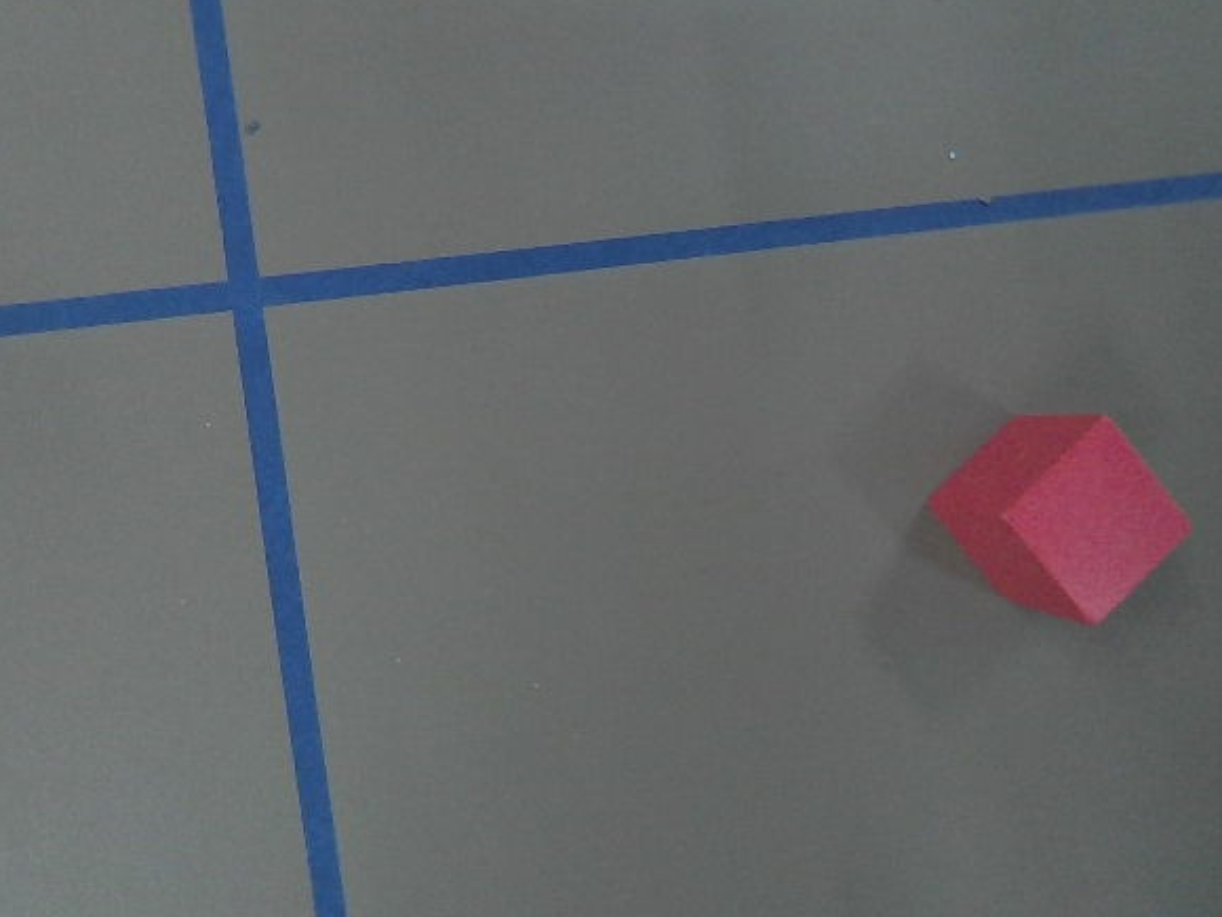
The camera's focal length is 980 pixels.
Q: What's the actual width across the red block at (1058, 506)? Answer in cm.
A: 6.7cm.
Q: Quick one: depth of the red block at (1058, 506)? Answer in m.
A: 0.314m.
